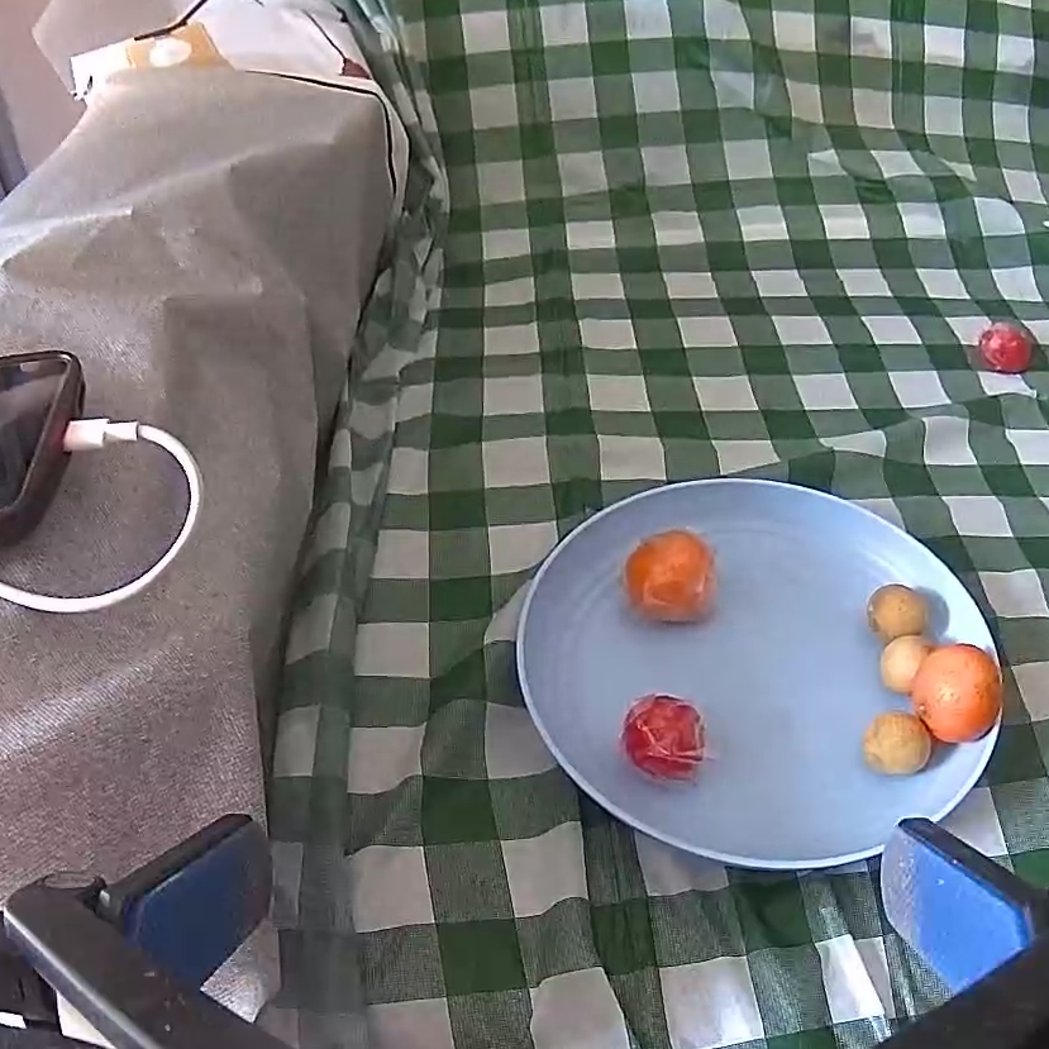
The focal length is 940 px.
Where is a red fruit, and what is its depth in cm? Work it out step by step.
Location: (662, 726)
Edges: (663, 695), (663, 780)
Size in pixels = 780 − 695 = 85 px
Physical size ≈ 3.1 cm
Depth = focal length × physical size ÷ size in pixels = 940 × 3.1 ÷ 85 = 34.3 cm
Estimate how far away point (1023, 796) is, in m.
0.352
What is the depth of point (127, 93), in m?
0.427
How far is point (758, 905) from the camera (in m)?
0.321
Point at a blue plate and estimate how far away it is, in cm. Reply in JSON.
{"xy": [782, 681], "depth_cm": 38.5}
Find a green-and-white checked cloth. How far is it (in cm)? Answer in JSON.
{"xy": [782, 76], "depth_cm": 60.7}
